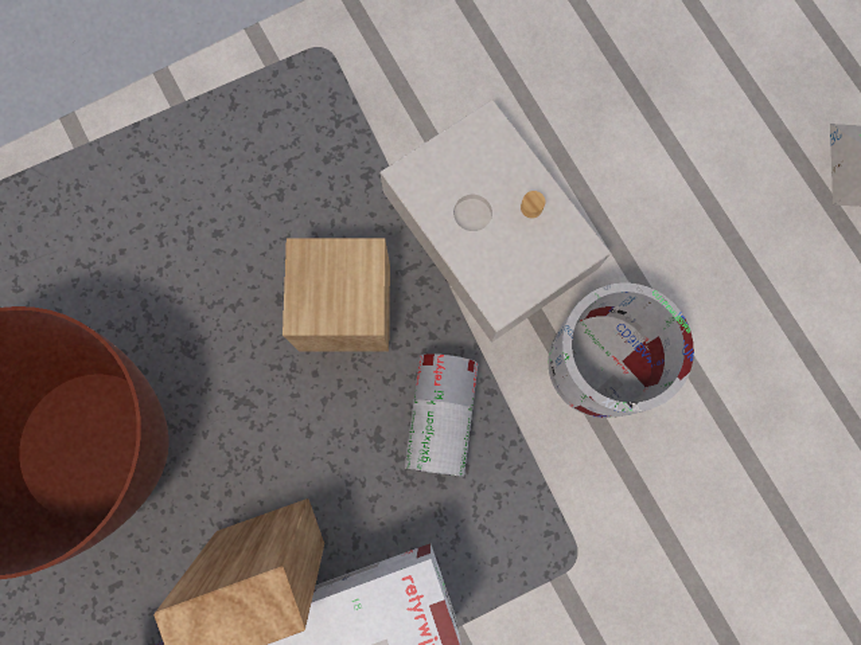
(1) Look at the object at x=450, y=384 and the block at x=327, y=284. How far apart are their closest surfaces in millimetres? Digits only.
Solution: 15
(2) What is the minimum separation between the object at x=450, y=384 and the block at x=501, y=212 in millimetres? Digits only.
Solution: 14
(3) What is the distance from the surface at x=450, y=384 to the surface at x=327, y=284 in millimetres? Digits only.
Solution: 67
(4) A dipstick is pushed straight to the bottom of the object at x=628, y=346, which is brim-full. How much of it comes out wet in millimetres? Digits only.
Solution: 43
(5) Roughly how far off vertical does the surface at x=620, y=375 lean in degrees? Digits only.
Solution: 90
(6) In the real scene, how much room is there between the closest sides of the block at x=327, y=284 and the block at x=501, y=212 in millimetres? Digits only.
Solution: 18
